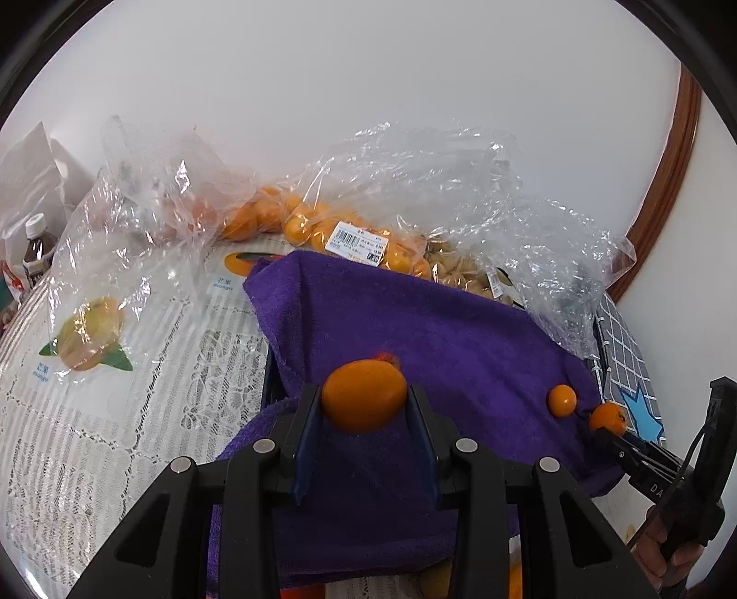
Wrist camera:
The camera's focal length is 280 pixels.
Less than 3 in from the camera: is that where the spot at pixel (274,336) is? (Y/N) N.
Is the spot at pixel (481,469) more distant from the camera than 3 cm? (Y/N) Y.
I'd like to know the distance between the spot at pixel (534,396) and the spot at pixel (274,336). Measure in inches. 9.3 in.
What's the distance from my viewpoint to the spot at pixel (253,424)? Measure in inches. 4.3 in.
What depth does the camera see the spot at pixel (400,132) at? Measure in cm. 26.1 cm.
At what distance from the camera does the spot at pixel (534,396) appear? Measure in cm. 23.1 cm.
